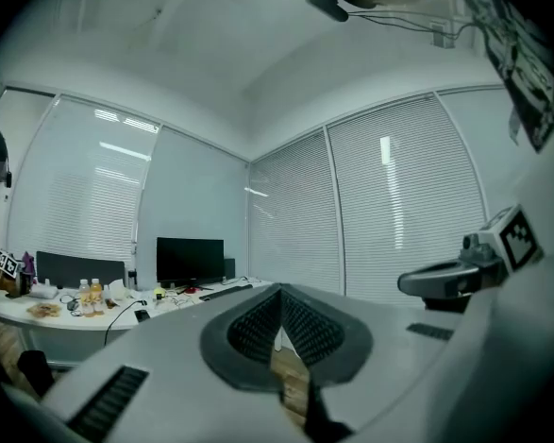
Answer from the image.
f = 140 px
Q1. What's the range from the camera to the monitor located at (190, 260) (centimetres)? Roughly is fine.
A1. 115 centimetres

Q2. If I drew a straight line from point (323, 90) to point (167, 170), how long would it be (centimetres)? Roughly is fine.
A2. 207 centimetres

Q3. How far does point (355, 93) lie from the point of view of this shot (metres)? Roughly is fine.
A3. 1.11 metres

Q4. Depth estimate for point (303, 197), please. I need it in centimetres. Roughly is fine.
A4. 146 centimetres

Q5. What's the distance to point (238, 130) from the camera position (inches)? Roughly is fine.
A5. 77 inches

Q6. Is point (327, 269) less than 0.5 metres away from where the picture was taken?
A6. Nope

